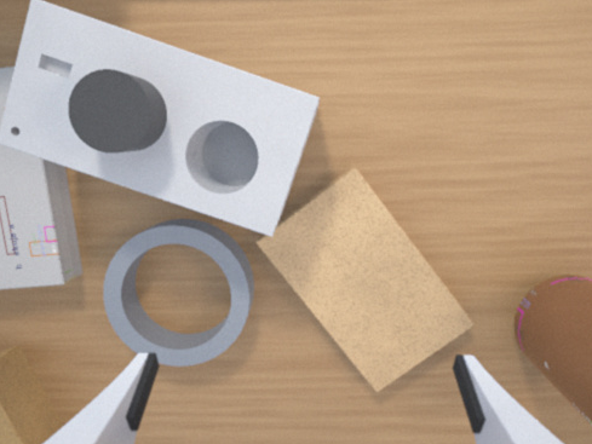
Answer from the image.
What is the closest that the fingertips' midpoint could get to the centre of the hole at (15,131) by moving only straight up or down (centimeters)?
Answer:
17.3
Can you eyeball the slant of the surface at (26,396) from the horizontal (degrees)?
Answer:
90
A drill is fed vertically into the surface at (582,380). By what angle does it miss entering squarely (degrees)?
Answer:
90
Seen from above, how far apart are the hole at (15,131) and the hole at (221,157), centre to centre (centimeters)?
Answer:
11.1
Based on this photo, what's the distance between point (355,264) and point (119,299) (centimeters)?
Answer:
16.4
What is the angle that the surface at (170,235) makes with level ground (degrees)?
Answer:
0
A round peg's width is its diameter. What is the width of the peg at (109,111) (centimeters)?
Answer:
3.9
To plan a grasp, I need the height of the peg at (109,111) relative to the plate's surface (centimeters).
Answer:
2.4
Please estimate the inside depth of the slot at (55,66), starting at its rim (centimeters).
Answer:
0.5
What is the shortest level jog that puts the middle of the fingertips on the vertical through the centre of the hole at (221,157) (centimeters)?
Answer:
7.5
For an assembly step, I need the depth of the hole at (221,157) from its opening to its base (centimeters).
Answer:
3.5
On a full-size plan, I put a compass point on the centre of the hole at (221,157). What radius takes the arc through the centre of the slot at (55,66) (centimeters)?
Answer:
9.8
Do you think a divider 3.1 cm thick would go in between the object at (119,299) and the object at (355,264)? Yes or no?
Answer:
No.
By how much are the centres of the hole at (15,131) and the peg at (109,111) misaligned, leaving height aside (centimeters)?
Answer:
6.3
